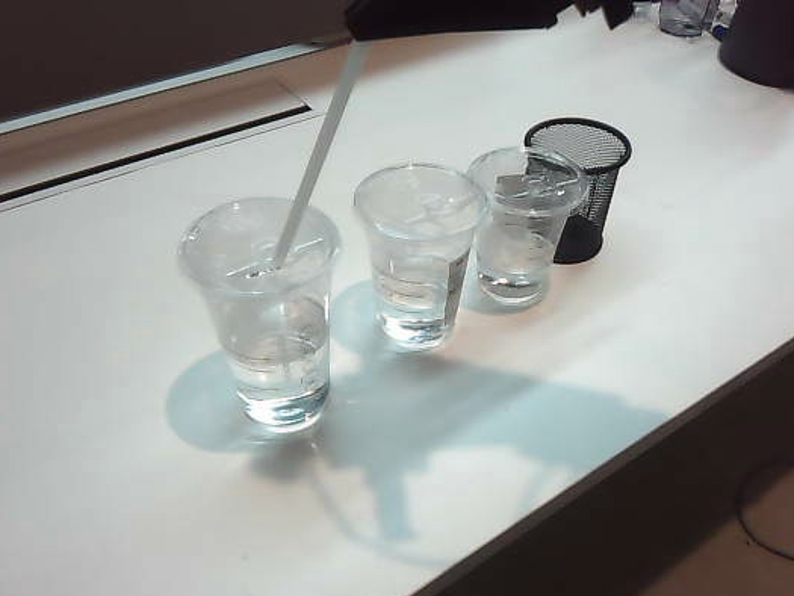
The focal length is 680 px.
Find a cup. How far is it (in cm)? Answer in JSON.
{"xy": [269, 313], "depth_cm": 40.4}
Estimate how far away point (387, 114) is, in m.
0.830
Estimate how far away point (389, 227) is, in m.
0.473
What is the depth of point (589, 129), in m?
0.618
